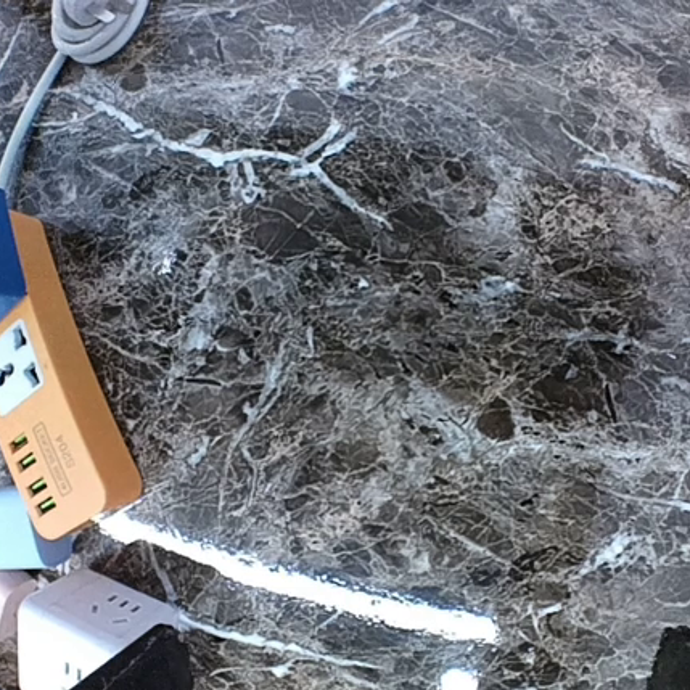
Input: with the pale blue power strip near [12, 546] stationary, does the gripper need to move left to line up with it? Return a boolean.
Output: true
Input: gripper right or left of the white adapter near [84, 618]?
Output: right
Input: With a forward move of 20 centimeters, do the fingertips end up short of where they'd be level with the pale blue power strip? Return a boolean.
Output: false
